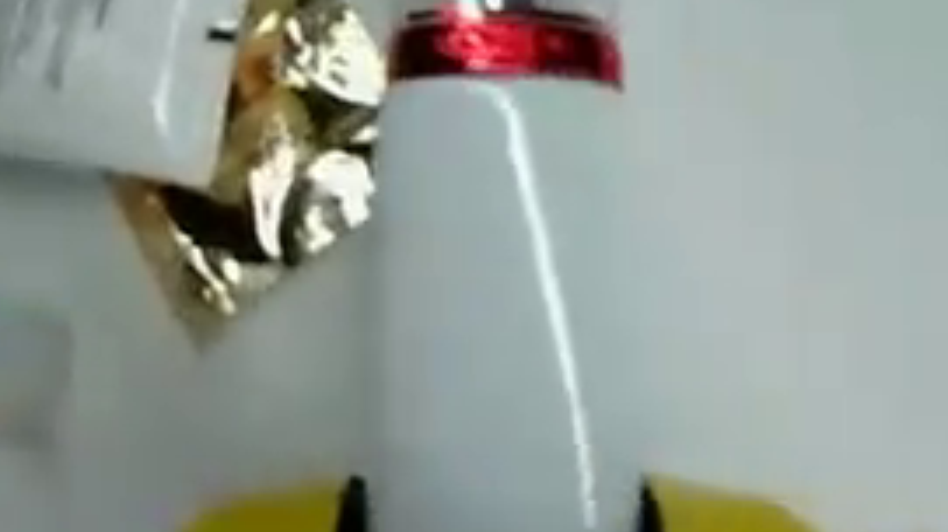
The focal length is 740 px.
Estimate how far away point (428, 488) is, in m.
0.091
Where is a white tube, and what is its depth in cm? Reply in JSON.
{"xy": [78, 57], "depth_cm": 12.6}
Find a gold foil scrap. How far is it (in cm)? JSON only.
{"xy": [288, 190], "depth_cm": 13.8}
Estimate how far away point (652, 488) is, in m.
0.097
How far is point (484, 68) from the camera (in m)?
0.106
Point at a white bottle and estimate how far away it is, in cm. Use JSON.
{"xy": [505, 477], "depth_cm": 9.0}
